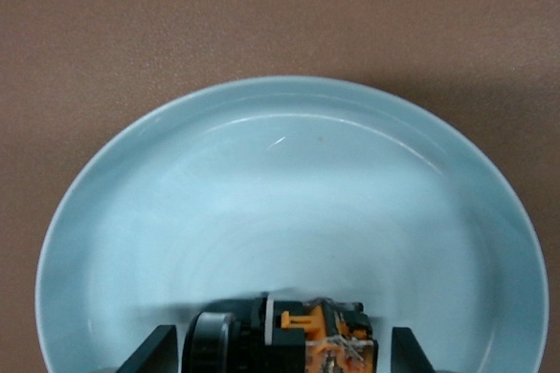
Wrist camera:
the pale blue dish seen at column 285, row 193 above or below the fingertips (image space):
Above.
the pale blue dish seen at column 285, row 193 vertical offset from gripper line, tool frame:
Up 69 millimetres.
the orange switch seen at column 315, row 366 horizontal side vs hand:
Right.
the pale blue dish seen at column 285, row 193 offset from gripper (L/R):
Right 2 millimetres.
